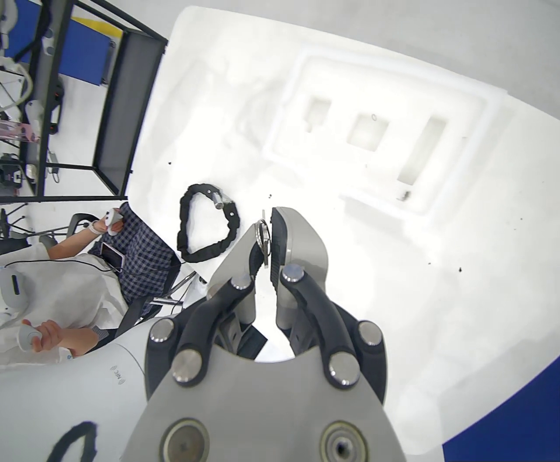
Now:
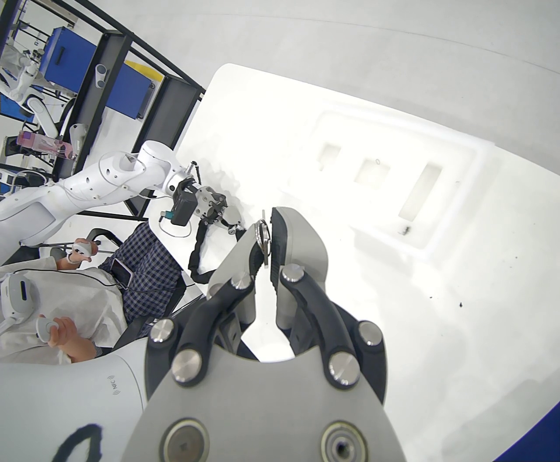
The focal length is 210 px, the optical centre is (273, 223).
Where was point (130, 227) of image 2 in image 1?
[113, 208]
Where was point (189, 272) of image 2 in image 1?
[179, 253]
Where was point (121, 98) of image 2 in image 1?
[79, 63]
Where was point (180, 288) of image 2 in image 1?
[174, 266]
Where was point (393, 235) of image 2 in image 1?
[391, 201]
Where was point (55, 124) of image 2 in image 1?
[16, 104]
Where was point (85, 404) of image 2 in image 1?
[92, 397]
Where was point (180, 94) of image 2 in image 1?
[143, 50]
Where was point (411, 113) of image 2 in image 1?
[406, 55]
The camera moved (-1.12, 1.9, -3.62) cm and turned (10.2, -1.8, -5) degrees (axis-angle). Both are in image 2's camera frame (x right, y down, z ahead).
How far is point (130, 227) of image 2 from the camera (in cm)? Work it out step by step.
In image 1: (113, 208)
Lens distortion: small
With the camera's turn undone = (113, 208) rotated by (-10.2, 1.8, 5) degrees = (124, 232)
Disparity in x = 124 - 130 = -6 px, too small to triangulate
Depth ≈ 199.8 cm
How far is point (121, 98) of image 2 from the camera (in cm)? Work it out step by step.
In image 1: (79, 63)
Lens distortion: too large to triangulate
Depth ≈ 173.3 cm
